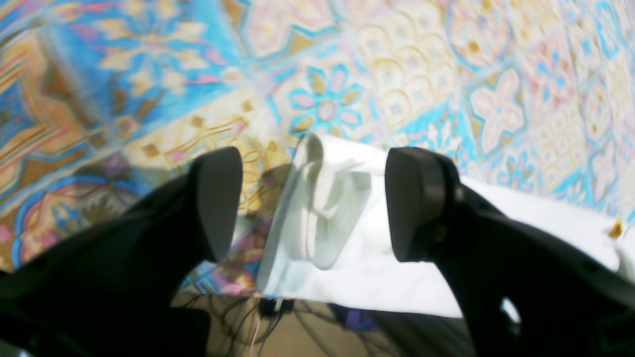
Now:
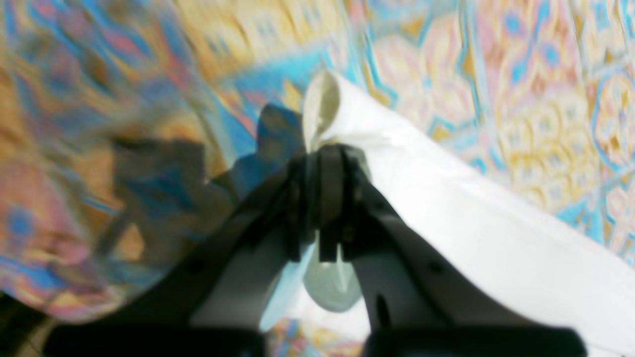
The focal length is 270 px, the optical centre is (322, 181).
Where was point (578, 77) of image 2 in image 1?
out of view
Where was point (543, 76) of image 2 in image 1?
out of view
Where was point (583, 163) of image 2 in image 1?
[443, 64]
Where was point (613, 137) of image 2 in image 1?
[468, 37]
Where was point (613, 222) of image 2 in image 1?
[480, 117]
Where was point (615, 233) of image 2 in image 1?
[483, 127]
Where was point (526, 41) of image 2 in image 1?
out of view
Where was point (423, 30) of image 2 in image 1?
out of view
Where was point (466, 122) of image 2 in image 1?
[321, 26]
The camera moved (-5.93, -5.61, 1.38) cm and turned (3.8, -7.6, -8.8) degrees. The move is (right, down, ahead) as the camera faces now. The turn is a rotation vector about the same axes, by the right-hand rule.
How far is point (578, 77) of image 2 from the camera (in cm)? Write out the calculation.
Match in image 1: out of view, so can't triangulate
Depth by eye ≈ 20.6 cm
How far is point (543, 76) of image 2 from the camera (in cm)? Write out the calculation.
Match in image 1: out of view, so can't triangulate
Depth by eye ≈ 19.9 cm
